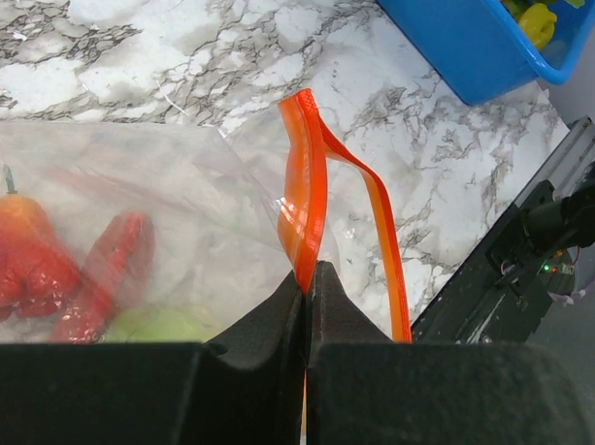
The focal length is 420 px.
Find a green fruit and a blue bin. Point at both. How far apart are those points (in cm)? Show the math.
Green fruit: pixel (147, 323), depth ≈ 30.1 cm
Blue bin: pixel (449, 14), depth ≈ 49.1 cm
Offset across the image ≈ 41.6 cm
Depth offset = 49.1 - 30.1 = 19.0 cm
Distance = sqrt(offset across the image^2 + depth offset^2) = sqrt(41.6^2 + 19.0^2) = 45.7 cm
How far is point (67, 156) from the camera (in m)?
0.312
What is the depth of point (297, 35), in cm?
46.5
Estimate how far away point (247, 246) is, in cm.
36.0
